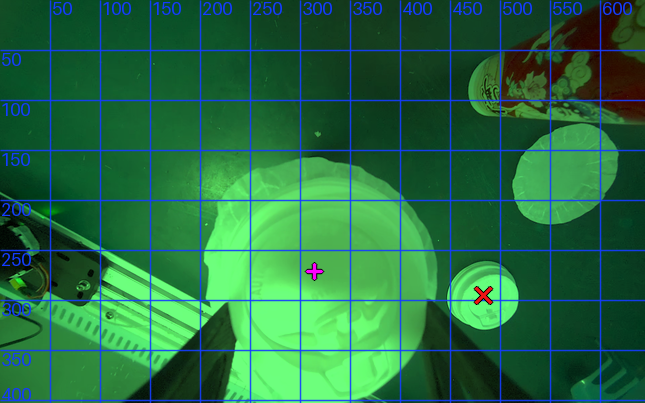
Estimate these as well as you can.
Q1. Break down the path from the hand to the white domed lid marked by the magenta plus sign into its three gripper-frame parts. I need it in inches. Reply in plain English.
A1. The gripper-frame move from the fingertips to the white domed lid marked by the magenta plus sign is 0.1 inches to the left, 0.9 inches up and 0.1 inches forward.

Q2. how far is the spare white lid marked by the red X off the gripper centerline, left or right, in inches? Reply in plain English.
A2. The lateral offset of the spare white lid marked by the red X from the gripper fingertips is 8.5 inches to the right.

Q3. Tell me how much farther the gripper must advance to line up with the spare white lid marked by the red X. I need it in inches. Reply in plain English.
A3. Measured along the approach axis, the fingertips are short of the spare white lid marked by the red X by 6.0 inches.

